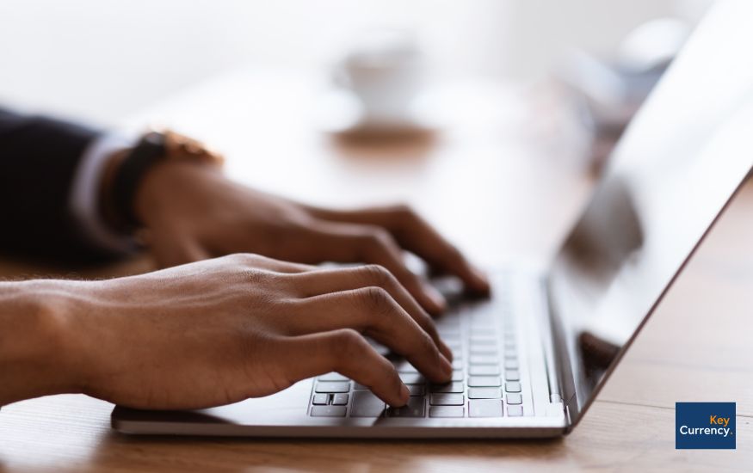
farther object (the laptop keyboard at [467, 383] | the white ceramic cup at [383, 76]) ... The white ceramic cup.
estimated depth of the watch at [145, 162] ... 0.768 m.
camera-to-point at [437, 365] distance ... 0.564 m.
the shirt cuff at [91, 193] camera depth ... 0.761 m.
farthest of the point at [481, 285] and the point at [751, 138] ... The point at [481, 285].
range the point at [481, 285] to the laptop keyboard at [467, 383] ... 0.126 m.
